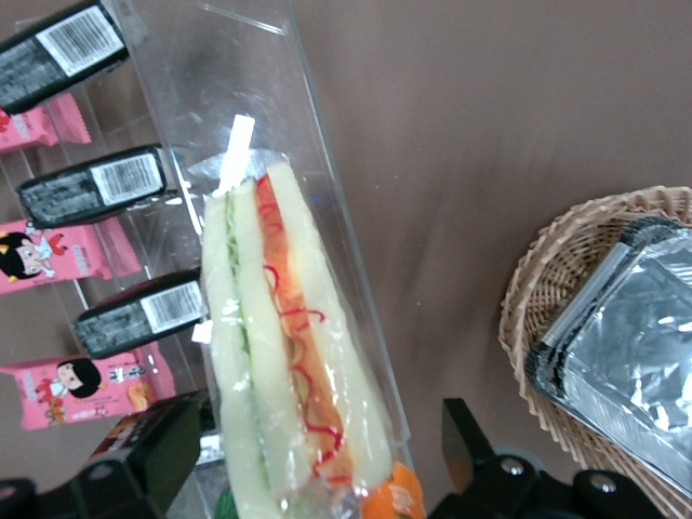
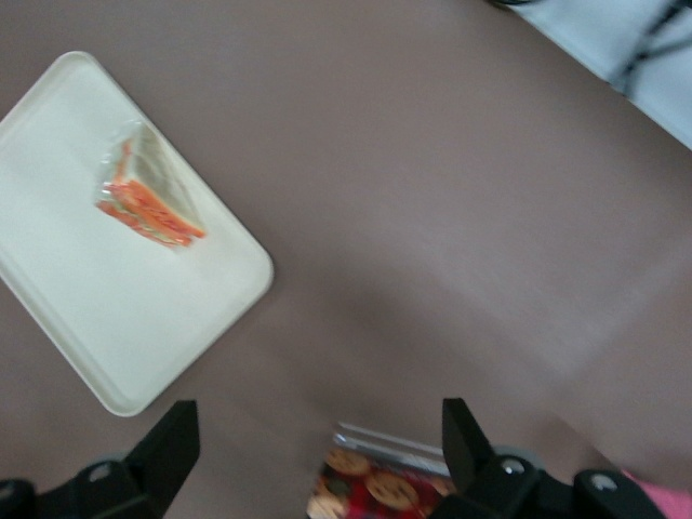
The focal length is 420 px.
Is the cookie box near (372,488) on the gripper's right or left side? Right.
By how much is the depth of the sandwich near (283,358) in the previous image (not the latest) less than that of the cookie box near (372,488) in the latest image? 22.5 cm.
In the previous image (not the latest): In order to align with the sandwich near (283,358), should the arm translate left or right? Left.
